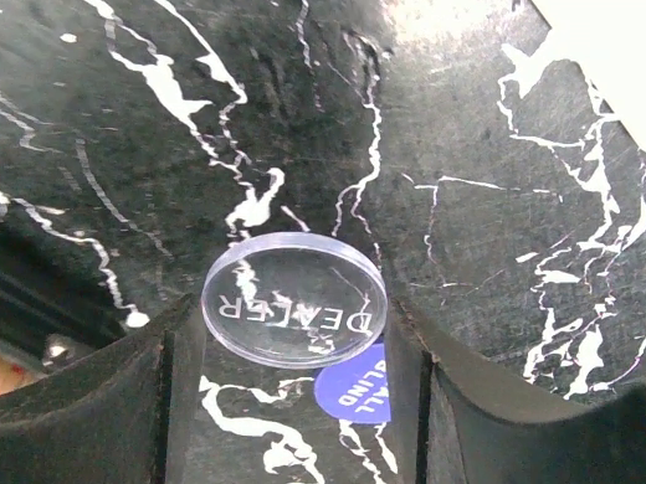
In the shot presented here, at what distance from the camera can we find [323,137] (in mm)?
137

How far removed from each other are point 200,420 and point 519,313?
0.126 m

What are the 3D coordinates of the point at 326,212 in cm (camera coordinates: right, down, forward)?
(0.1, -0.8, 15.2)

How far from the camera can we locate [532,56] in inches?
5.06

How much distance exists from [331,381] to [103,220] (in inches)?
3.79

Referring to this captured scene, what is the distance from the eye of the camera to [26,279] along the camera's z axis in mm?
139

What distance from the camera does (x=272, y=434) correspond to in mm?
218

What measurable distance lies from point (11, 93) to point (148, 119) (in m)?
0.031

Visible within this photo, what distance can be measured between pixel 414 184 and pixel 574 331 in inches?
3.67

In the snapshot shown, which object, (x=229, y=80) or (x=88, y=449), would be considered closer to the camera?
(x=88, y=449)

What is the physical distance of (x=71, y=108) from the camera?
12.7 cm

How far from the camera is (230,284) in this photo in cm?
14.4

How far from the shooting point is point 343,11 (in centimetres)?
11.9

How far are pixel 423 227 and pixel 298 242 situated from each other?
0.136 ft

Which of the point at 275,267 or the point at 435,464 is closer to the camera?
the point at 435,464

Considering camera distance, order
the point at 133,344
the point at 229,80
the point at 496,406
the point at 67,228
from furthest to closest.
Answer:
the point at 67,228 > the point at 229,80 > the point at 133,344 > the point at 496,406

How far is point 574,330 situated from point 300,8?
14.8cm

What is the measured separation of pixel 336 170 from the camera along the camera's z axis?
14.4 cm

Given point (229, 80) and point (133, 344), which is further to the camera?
point (229, 80)

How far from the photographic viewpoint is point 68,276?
0.521ft

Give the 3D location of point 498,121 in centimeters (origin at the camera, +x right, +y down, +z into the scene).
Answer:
(4.5, -3.1, 13.9)

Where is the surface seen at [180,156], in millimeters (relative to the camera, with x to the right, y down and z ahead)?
(-36, -22, 138)

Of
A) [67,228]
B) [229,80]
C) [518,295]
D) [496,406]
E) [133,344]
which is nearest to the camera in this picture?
[496,406]
